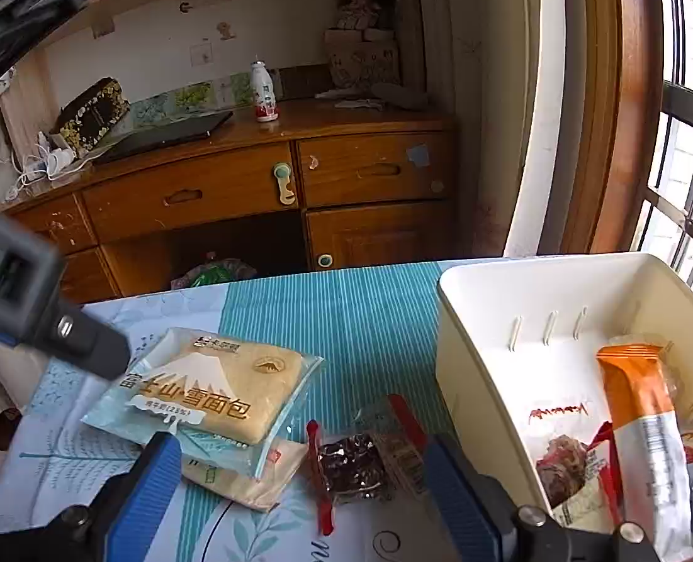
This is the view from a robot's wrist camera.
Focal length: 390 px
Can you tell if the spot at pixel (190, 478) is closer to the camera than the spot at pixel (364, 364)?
Yes.

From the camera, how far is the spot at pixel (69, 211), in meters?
Depth: 0.713 metres.

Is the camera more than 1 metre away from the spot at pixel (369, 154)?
No.

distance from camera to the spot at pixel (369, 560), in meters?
0.180 metres.

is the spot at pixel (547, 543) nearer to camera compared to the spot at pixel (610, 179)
Yes.

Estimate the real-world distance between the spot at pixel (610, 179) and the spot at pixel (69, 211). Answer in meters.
I get 1.089 metres.

